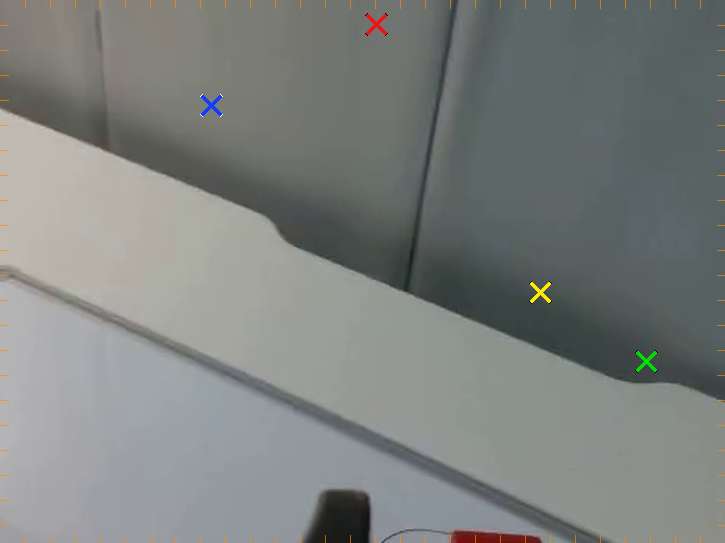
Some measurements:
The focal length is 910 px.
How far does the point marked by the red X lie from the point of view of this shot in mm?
Estimated at 803 millimetres.
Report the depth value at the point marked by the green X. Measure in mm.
The camera is 831 millimetres from the point marked by the green X.
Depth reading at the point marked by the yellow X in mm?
About 853 millimetres from the camera.
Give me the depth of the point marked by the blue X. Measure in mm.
It's 950 millimetres away.
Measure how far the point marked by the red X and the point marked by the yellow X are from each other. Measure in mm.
Close to 283 millimetres.
